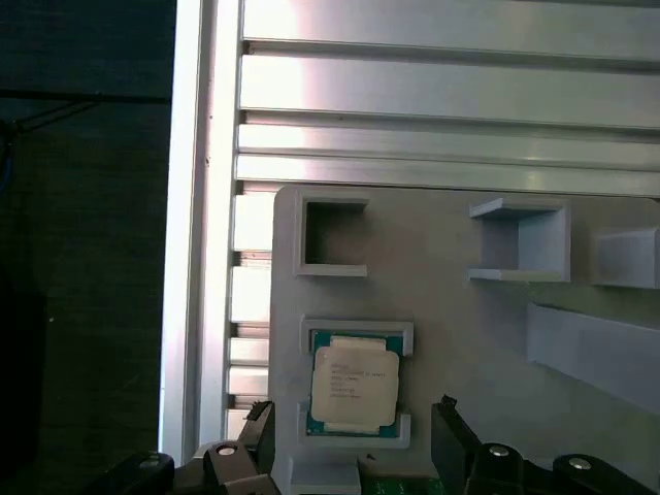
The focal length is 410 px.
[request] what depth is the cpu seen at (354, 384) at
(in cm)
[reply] about 20.6 centimeters
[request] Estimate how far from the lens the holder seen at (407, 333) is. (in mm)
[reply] about 210 millimeters
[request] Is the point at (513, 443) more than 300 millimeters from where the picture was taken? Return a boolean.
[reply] false
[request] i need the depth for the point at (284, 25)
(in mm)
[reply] about 231 millimeters
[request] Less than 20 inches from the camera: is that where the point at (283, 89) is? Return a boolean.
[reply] true
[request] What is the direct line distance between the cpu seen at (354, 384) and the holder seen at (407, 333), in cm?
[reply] about 3.7 centimeters
